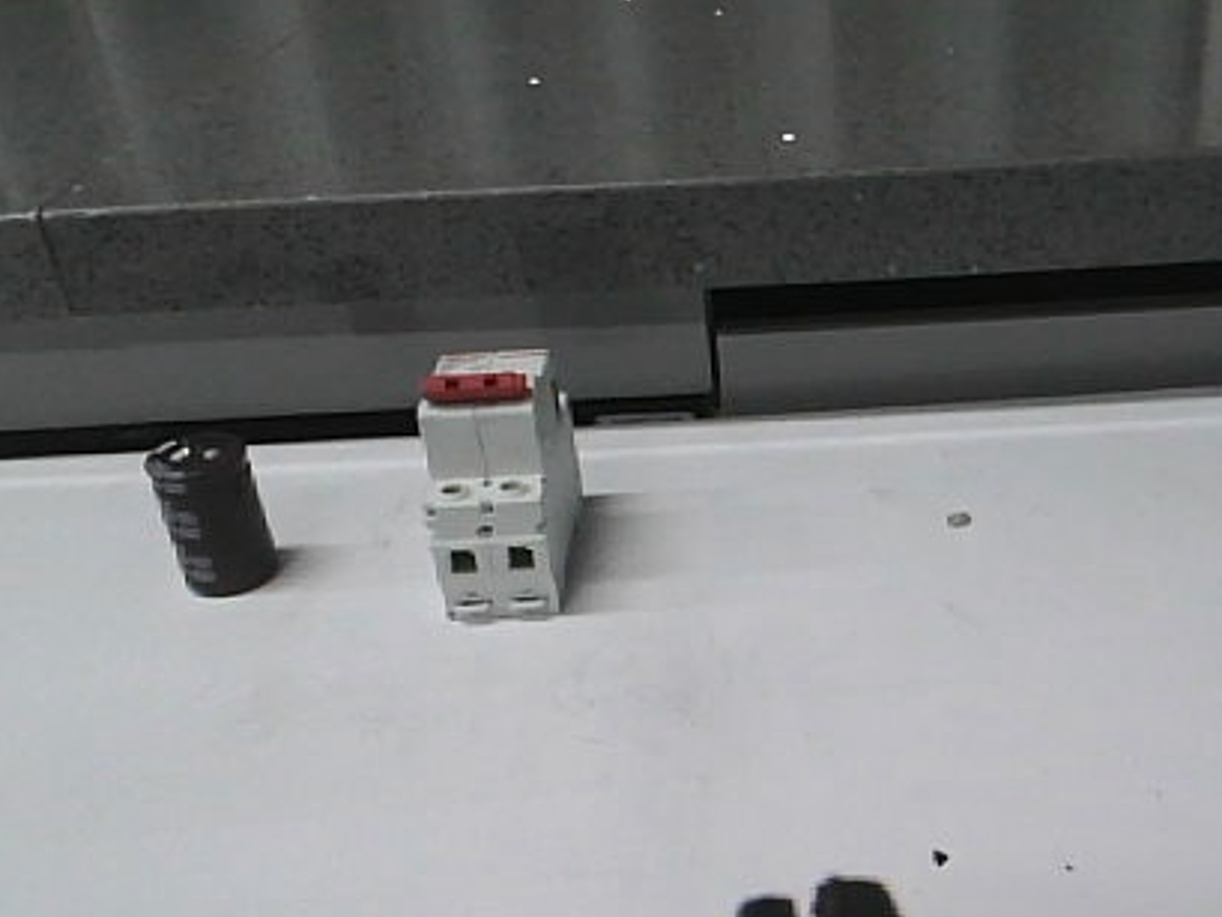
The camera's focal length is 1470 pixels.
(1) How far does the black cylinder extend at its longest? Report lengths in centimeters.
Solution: 5.2 centimeters
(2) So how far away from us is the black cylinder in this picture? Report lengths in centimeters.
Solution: 45.8 centimeters
